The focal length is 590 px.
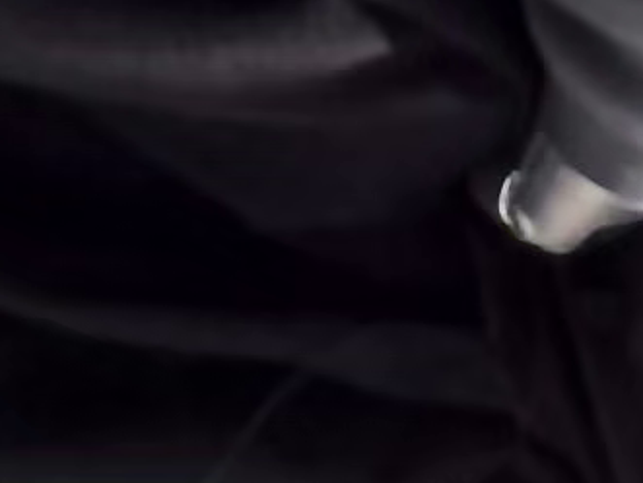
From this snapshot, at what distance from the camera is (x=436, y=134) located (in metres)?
0.093

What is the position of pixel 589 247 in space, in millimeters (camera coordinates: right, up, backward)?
(47, -1, -98)

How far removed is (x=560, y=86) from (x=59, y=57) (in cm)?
8.1

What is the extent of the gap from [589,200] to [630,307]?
0.021m

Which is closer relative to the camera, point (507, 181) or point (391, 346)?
point (507, 181)

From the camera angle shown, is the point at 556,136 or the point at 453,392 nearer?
the point at 556,136

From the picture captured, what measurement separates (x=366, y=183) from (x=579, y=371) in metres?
0.050

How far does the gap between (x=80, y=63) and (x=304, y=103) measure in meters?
0.038

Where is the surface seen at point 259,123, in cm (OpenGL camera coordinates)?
(-1.1, 2.0, -10.3)

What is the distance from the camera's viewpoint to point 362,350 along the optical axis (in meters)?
0.120

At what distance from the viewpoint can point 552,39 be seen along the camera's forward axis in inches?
2.70

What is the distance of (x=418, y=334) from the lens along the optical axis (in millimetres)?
117

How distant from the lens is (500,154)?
9.3 centimetres

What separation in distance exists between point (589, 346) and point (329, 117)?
58mm

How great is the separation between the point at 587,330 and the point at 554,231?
19 millimetres

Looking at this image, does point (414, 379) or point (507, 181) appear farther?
point (414, 379)

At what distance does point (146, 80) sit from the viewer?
0.339 ft

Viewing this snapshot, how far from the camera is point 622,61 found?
0.204 ft

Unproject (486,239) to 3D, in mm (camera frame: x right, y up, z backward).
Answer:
(30, 0, -103)

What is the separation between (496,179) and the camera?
0.095 m

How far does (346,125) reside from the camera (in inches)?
3.74
